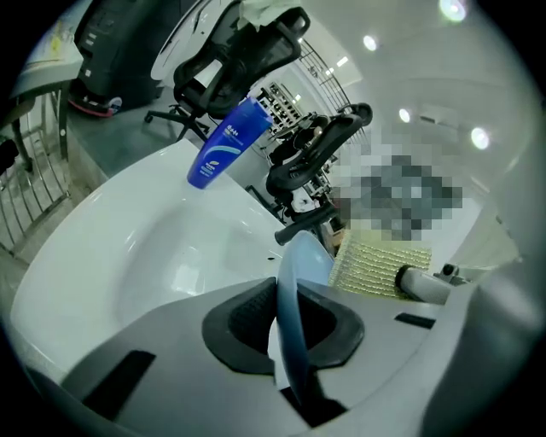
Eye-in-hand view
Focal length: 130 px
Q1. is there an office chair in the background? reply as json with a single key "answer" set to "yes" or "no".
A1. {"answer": "yes"}

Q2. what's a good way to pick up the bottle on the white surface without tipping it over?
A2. grip it gently around the middle

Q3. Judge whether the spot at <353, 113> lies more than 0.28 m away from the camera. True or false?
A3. True

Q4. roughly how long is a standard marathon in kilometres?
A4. about 42 km

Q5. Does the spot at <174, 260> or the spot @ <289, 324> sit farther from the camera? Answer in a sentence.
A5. Of the pair the spot at <174, 260> and the spot @ <289, 324>, the one farther out is the spot at <174, 260>.

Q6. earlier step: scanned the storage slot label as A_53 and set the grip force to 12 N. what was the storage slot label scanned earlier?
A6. A_53

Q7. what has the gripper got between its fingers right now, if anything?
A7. it's holding a thin, curved, light blue object.

